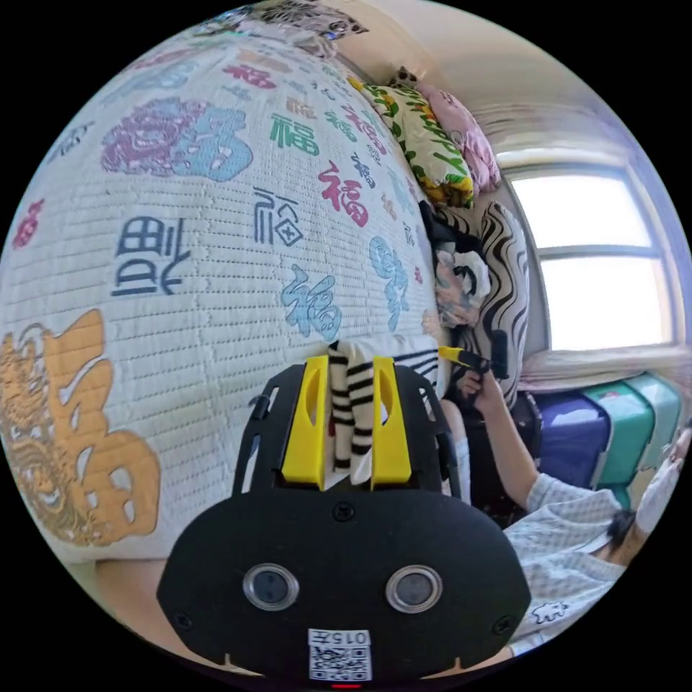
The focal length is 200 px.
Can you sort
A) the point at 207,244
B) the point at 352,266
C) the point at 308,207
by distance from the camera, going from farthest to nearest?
the point at 352,266 > the point at 308,207 > the point at 207,244

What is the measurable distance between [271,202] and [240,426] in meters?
0.19

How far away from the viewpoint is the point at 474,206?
2.499 feet

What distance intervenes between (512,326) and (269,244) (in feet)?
2.24

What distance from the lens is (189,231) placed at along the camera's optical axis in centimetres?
9.6

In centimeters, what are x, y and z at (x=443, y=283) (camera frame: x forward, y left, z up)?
(52.1, -27.0, 20.0)

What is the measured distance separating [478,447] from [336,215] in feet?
2.30

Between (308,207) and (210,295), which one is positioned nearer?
(210,295)

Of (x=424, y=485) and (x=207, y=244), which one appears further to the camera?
(x=207, y=244)

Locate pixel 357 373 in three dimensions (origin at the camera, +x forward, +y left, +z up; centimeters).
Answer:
(18.0, -0.8, -1.8)

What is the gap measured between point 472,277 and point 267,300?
0.56 metres

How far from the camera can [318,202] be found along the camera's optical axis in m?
0.19

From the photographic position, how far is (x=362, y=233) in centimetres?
24.8

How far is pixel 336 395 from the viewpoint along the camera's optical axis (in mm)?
187

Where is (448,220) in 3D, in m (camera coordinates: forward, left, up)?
(0.705, -0.434, 0.581)

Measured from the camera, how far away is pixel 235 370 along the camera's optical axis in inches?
4.98

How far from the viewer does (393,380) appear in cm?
9.9

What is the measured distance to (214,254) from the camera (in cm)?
11.3

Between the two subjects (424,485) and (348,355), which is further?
(348,355)

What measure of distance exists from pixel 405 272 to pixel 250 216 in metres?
0.29

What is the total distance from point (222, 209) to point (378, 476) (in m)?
0.19

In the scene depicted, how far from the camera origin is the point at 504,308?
507 millimetres

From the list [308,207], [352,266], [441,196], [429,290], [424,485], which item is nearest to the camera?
[424,485]
